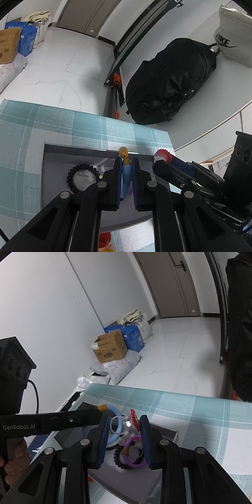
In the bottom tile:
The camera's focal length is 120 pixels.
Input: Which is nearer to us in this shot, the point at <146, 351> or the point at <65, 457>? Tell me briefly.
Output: Looks like the point at <65, 457>.
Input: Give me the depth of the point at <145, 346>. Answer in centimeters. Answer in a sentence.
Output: The depth is 144 cm.
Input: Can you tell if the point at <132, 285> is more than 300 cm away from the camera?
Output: No.
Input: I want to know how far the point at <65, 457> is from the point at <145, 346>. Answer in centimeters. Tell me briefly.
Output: Just about 147 cm.
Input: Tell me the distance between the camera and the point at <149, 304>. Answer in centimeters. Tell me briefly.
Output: About 205 cm.
